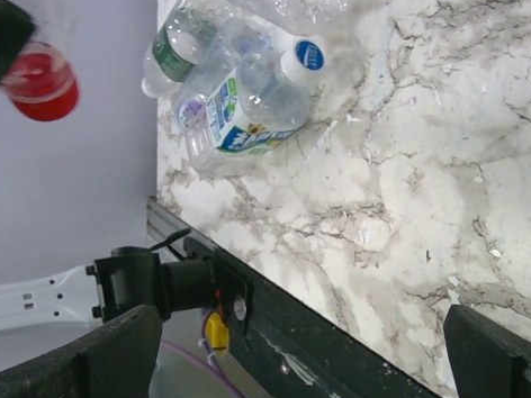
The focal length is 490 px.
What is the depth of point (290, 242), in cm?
47.8
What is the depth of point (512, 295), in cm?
28.5
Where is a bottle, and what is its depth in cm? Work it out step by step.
Pixel: (260, 102)
Opposite edges: (228, 73), (283, 139)
Size in pixels = √((283 - 228)² + (139 - 73)²) = 86 px
Real size ≈ 7.2 cm
Distance from the camera = focal length × real size / size in pixels = 490 × 7.2 / 86 = 41.0 cm
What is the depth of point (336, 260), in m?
0.421
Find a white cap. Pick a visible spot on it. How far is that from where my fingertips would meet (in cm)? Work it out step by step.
Where the fingertips would meet: at (299, 312), depth ≈ 14.9 cm
White cap: at (303, 57), depth ≈ 36.7 cm
Forward = object depth - fingertip depth = 36.7 - 14.9 = 21.8 cm
Right of the fingertips ≈ -0.7 cm
Down from the fingertips ≈ -16.5 cm
Total distance = √(forward² + right² + down²) = √(21.8² + (-0.7)² + (-16.5)²) = 27.3 cm
